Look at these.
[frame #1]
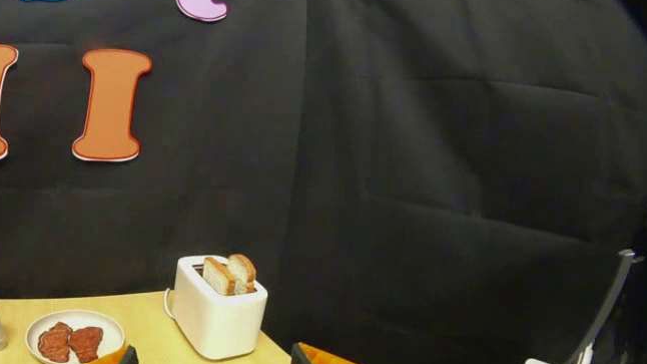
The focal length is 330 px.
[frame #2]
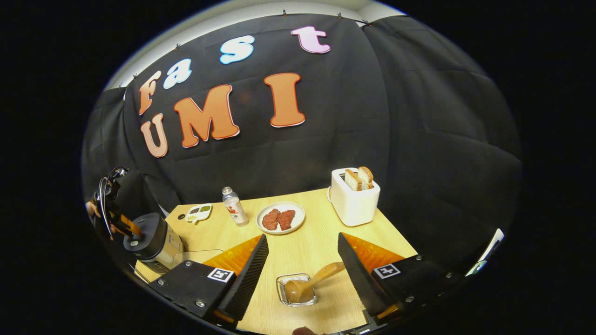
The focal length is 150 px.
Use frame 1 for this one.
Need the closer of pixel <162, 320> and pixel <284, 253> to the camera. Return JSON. {"answer": "pixel <162, 320>"}
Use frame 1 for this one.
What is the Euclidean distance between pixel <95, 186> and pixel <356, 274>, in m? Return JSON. {"answer_m": 0.742}
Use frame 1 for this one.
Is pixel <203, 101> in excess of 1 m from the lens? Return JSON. {"answer": false}
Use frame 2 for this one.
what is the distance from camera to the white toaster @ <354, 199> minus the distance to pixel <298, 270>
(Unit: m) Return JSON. {"answer_m": 0.087}
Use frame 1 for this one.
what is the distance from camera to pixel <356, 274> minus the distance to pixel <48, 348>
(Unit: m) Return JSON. {"answer_m": 0.519}
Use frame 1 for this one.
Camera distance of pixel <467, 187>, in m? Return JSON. {"answer_m": 0.730}
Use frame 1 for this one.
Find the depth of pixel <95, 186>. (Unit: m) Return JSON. {"answer_m": 0.642}
